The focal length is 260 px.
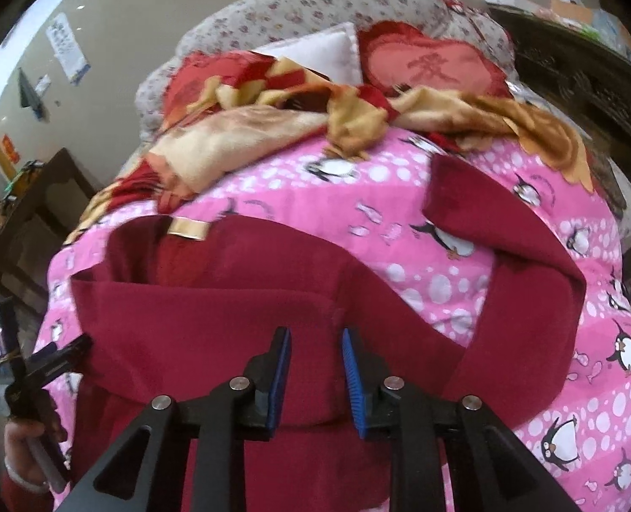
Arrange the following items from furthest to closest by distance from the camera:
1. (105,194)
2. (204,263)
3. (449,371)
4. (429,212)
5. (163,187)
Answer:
(105,194)
(163,187)
(204,263)
(429,212)
(449,371)

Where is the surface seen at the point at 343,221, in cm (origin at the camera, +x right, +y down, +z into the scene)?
(2.3, -2.8, 21.1)

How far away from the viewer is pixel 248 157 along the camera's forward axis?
0.274m

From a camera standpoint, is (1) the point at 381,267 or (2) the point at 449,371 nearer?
(2) the point at 449,371

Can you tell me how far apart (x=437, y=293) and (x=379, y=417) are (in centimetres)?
14.3

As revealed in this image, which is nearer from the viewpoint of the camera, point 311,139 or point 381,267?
point 381,267

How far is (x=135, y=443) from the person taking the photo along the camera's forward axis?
0.045 metres

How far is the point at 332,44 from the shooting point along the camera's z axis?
51.1 cm

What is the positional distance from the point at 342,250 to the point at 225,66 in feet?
1.953

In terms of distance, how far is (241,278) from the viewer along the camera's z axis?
18.4 cm

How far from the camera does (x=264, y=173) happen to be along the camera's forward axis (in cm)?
26.1

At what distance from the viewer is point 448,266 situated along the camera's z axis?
0.592 ft

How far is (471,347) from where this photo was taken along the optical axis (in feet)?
0.474

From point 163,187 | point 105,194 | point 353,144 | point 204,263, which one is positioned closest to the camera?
point 204,263

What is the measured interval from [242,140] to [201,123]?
0.081 metres

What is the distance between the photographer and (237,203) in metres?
0.242

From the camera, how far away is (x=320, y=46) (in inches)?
20.20

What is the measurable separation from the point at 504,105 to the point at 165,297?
473 millimetres

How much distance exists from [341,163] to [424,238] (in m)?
0.110

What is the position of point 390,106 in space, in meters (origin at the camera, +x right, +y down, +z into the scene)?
(0.093, -0.189, 0.279)

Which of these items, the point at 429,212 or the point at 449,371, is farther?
the point at 429,212

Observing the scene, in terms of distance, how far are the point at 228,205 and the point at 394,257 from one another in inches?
6.39

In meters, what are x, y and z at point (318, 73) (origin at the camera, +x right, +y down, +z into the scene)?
(0.004, -0.332, 0.387)
